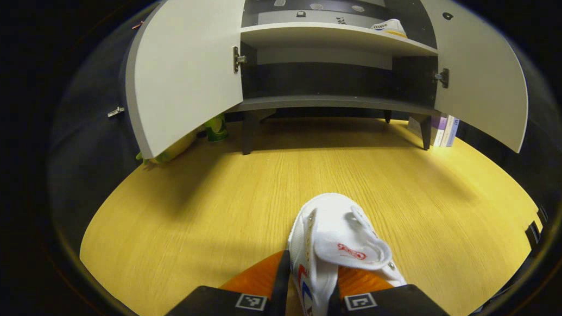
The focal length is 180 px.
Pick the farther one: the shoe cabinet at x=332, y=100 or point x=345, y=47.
point x=345, y=47
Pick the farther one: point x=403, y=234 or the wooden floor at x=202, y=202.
wooden floor at x=202, y=202
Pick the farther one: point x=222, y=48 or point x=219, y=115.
point x=219, y=115
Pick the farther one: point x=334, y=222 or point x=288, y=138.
point x=288, y=138
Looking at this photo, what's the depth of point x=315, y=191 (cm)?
26.3
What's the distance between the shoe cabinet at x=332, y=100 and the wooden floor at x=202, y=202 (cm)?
30.6
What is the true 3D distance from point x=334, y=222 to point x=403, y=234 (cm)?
10.5
